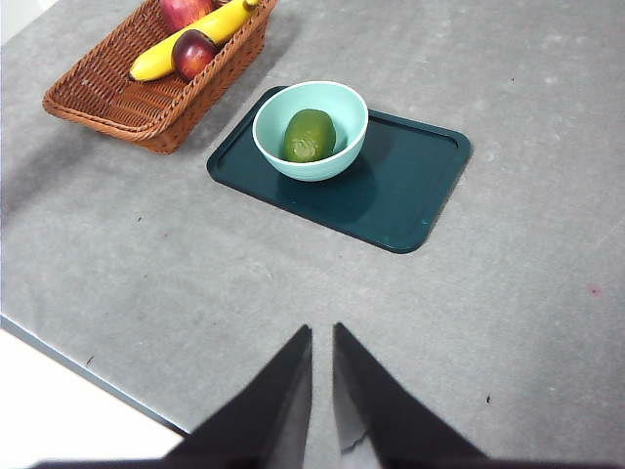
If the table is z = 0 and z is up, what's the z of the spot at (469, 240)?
about 0.0 cm
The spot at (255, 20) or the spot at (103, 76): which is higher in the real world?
the spot at (255, 20)
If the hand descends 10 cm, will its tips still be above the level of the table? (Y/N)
Y
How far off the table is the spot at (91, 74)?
about 4.7 cm
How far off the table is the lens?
about 37.0 cm
